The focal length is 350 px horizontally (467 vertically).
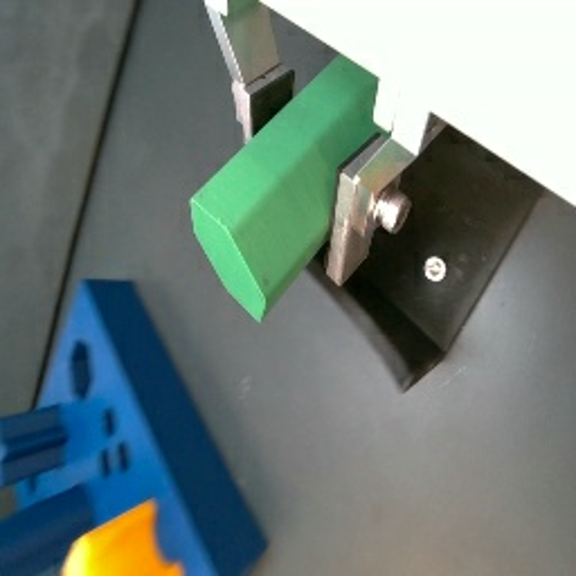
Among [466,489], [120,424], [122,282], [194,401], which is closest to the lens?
[466,489]

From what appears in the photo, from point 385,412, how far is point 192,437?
15.2 cm

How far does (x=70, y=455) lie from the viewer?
1.056 feet

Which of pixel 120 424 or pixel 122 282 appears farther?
pixel 122 282

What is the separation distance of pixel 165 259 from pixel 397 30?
28.7cm

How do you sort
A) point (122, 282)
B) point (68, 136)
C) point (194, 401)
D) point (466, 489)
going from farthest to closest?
point (68, 136) → point (122, 282) → point (194, 401) → point (466, 489)

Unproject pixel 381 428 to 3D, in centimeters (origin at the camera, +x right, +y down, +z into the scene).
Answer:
(6.0, 6.2, 21.1)

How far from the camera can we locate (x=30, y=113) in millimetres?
364

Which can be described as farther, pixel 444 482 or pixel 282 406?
pixel 282 406

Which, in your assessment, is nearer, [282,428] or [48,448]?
[282,428]

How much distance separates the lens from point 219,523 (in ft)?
0.800

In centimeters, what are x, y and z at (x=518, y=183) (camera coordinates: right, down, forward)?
(11.4, -3.9, 16.8)

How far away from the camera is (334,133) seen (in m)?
0.127

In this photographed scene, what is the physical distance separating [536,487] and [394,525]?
0.246 ft

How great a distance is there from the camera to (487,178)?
175mm

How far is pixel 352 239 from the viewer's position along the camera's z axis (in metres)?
0.126

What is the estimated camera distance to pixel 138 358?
0.295 m

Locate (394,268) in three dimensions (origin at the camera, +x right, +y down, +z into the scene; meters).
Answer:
(0.065, -0.009, 0.200)

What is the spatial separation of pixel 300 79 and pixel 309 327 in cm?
13.0

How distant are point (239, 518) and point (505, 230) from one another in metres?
0.220

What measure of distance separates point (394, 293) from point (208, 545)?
6.67 inches

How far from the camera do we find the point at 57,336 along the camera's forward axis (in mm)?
445

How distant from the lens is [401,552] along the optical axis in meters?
0.203
